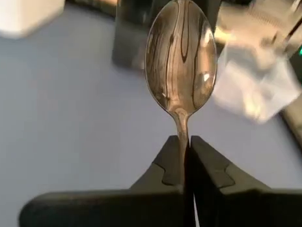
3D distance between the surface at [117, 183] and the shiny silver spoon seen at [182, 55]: 18 centimetres
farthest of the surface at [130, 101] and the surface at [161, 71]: the surface at [130, 101]
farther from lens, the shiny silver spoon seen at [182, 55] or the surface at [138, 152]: the surface at [138, 152]
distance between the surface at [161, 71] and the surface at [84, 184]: 17 centimetres
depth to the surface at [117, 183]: 24 centimetres
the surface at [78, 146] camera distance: 26 centimetres
